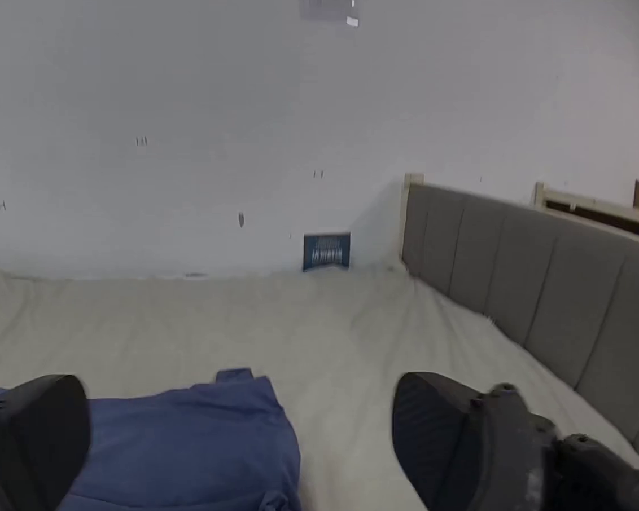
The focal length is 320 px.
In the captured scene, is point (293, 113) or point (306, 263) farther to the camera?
point (306, 263)

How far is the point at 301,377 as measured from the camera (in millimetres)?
561

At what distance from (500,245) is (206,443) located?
696 mm

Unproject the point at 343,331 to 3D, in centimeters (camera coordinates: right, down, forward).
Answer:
(5.8, 17.1, 72.1)

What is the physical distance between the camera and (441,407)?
0.080 metres

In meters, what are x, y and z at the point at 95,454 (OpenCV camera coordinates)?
(-0.287, 0.291, 0.315)

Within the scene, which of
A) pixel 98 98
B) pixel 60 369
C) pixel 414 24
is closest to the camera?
pixel 60 369

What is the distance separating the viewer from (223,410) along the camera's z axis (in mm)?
437

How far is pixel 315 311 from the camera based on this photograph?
2.693ft

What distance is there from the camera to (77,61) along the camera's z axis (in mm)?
742

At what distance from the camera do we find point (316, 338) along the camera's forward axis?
27.12 inches

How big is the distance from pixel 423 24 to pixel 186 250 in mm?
1282

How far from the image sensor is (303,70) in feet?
3.225

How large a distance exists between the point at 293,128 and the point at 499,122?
962 millimetres

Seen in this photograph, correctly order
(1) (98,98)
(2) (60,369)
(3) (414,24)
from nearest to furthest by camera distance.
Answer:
(2) (60,369) < (1) (98,98) < (3) (414,24)

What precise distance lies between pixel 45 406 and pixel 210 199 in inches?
41.10

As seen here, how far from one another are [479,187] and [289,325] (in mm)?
1062

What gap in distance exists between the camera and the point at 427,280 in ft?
3.198

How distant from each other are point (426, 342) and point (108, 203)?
1057 millimetres

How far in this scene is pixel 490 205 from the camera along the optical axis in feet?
2.350

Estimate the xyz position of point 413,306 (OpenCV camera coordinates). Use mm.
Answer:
(250, 134, 828)

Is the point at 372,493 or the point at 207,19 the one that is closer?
the point at 372,493

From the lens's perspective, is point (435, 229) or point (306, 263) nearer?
point (435, 229)
